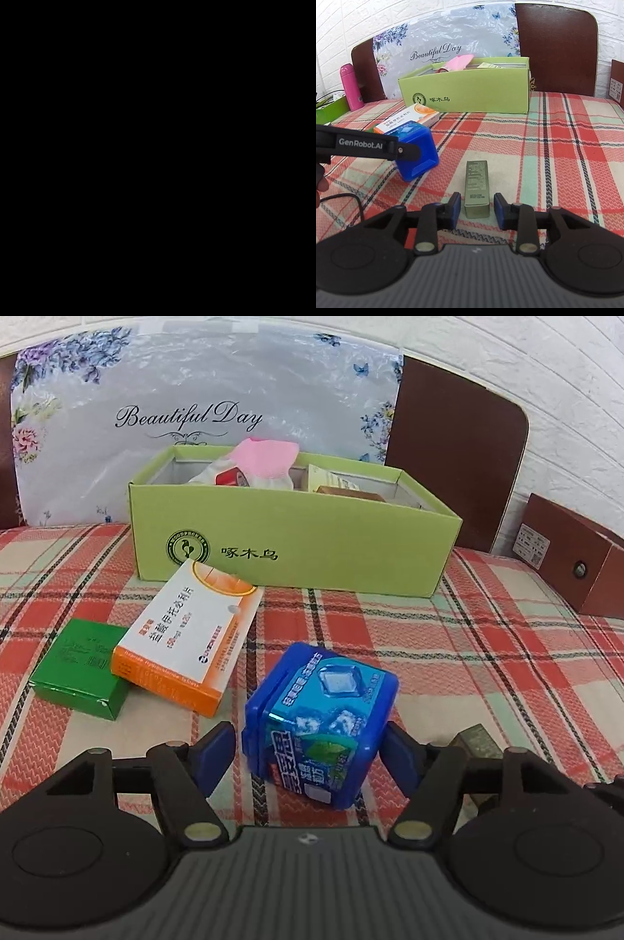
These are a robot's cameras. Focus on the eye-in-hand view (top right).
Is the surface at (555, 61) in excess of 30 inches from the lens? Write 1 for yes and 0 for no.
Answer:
0
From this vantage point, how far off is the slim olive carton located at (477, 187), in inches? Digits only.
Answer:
5.8
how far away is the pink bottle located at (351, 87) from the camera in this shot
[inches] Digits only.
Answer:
21.3
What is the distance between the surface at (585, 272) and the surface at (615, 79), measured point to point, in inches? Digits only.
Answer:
19.0
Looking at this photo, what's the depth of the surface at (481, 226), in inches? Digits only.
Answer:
6.0
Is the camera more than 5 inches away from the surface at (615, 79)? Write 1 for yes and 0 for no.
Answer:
1
